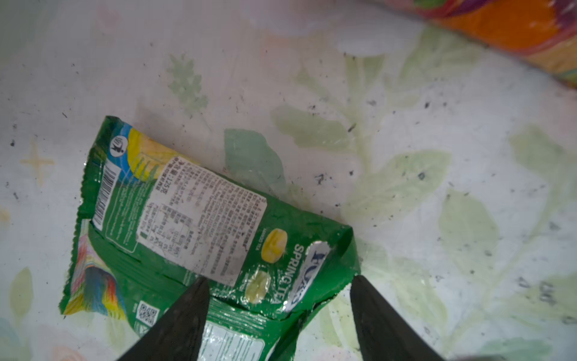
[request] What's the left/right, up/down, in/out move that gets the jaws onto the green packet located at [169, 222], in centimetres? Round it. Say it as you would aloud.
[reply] six centimetres left, then two centimetres up, then three centimetres forward
